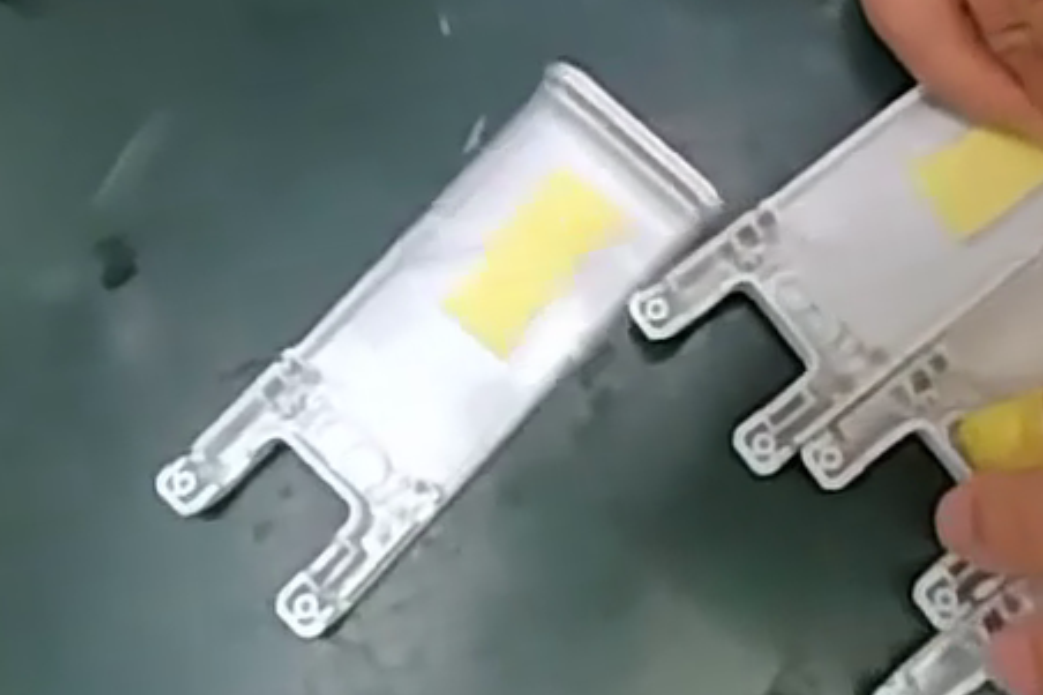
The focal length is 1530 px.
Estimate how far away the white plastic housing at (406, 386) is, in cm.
27.8
